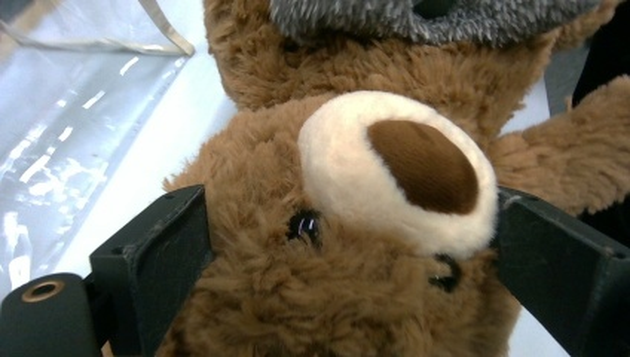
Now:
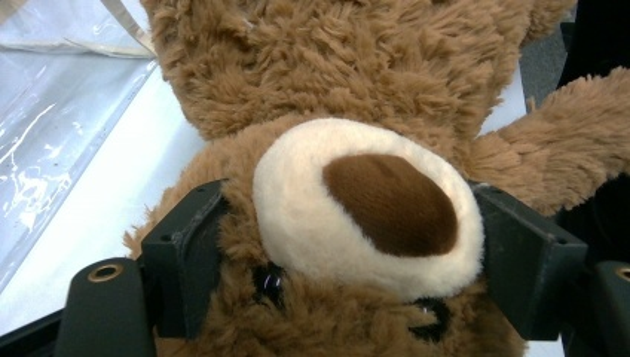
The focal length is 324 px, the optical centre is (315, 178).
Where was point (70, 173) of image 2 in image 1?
[108, 163]
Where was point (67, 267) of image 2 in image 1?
hidden
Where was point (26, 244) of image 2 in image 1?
[70, 229]
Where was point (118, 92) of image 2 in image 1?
[150, 88]
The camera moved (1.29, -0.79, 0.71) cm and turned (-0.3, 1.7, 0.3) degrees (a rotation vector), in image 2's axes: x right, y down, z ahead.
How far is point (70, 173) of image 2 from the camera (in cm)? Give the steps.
Same point in image 1: (108, 163)
Lens distortion: small
Corrected for the turn = (108, 163) rotated by (0.3, -1.7, -0.3) degrees = (94, 162)
Parallax in x = 94 − 70 = 24 px
Pixels from centre = 94 − 315 = -221 px
Depth = (focal length × move right − pixels from centre × move ahead) ÷ parallax = (324 × 1.29 − (-221) × 0.71) ÷ 24 = (417.96 − (-156.91)) ÷ 24 = 574.87 ÷ 24 = 24.0 cm
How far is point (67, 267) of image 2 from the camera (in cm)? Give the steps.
Same point in image 1: hidden, so can't triangulate
Depth ≈ 19.7 cm
